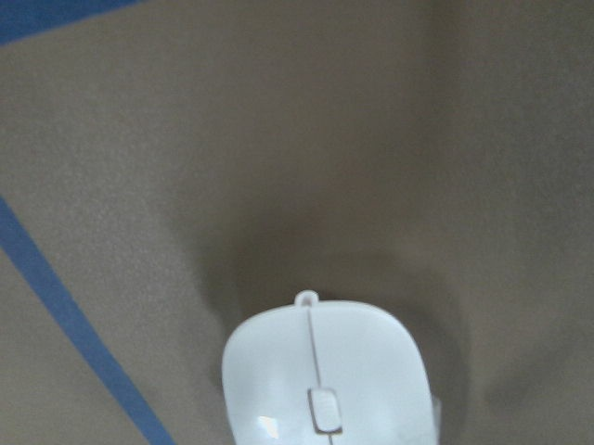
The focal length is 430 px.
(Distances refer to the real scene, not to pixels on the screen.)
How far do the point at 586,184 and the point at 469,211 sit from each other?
0.029 metres

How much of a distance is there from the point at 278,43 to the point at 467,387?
13.1 centimetres

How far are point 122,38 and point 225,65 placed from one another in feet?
0.074

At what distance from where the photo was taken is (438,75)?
9.6cm

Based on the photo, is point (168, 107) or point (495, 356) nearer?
point (168, 107)

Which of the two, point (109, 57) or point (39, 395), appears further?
point (39, 395)

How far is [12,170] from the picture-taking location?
111mm

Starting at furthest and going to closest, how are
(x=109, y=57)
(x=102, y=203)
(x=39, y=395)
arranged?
(x=39, y=395), (x=102, y=203), (x=109, y=57)

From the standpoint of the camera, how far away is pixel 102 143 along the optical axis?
4.21 inches

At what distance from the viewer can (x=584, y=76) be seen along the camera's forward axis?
0.095 meters

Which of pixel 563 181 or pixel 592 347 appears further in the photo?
pixel 592 347

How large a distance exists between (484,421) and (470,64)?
0.442ft

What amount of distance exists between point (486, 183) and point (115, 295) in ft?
0.369

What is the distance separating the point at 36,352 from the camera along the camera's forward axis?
0.489 ft

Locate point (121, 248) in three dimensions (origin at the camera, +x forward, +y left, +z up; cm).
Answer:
(12.5, 5.1, -0.7)

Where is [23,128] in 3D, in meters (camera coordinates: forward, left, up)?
(0.105, 0.067, 0.024)

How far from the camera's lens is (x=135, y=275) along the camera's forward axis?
0.426ft

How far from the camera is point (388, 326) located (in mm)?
121

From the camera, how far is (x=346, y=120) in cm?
10.2

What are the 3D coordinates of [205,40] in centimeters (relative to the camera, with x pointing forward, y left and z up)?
(9.3, 2.0, 4.0)

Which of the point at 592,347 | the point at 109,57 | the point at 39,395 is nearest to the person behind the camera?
the point at 109,57

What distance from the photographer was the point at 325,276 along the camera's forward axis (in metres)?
0.128
